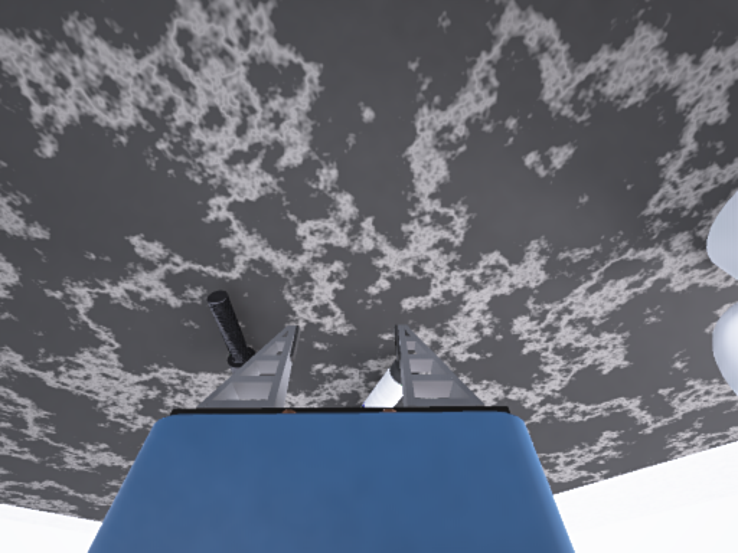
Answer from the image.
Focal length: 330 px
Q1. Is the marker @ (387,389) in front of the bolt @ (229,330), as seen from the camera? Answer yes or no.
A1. No

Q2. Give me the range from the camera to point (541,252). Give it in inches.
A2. 6.3

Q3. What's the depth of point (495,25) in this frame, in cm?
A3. 10.4

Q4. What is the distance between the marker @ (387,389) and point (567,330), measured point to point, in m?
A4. 0.115

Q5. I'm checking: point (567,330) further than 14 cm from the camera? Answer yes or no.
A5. Yes

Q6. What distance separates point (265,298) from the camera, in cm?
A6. 17.3

